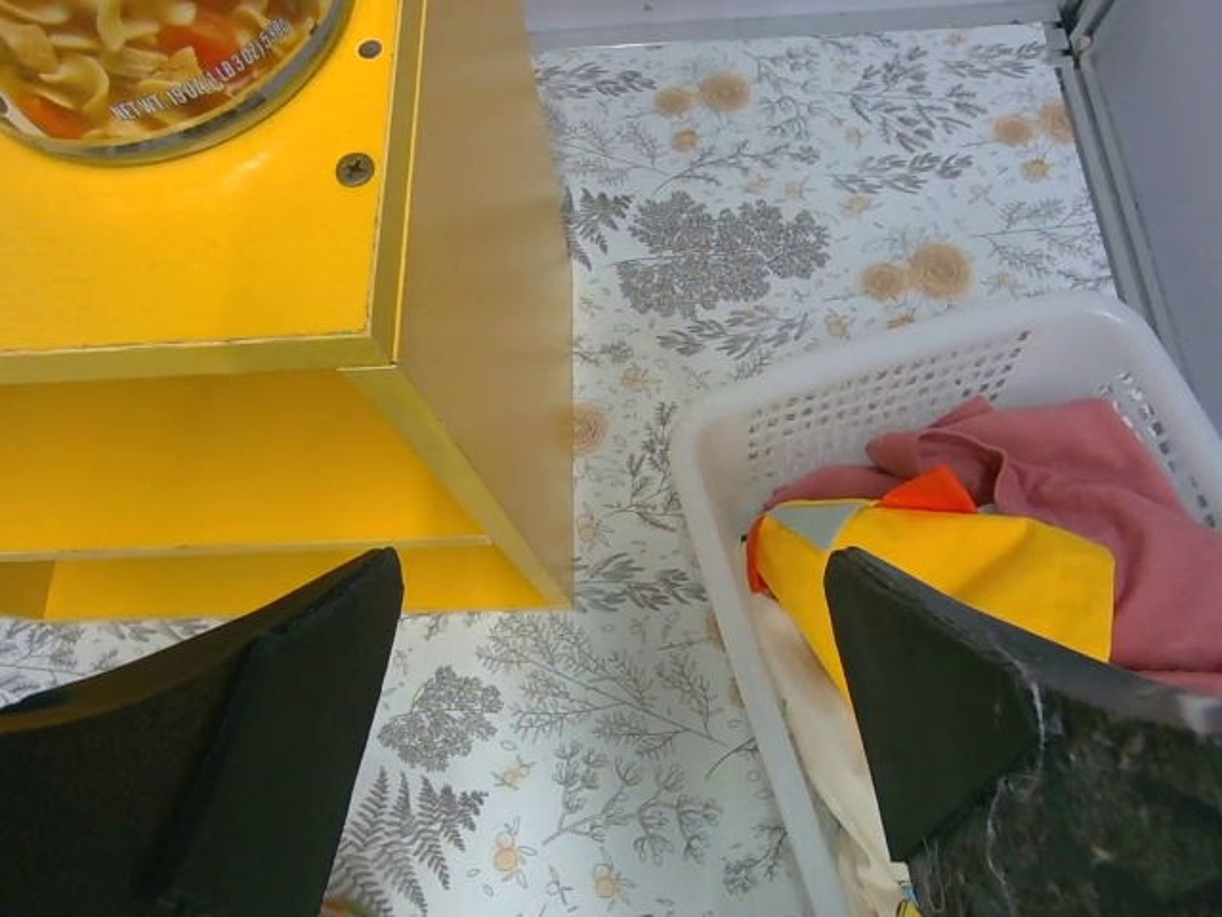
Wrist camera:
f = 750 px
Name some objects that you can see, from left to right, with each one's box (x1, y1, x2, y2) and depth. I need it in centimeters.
- soup can: [0, 0, 353, 162]; 13.1 cm
- yellow wooden shelf: [0, 0, 571, 619]; 13.6 cm
- white plastic basket: [672, 292, 1222, 917]; 41.7 cm
- cream cloth: [750, 596, 915, 917]; 33.4 cm
- yellow cloth: [752, 501, 1113, 699]; 33.2 cm
- dusty red cloth: [769, 397, 1222, 695]; 40.5 cm

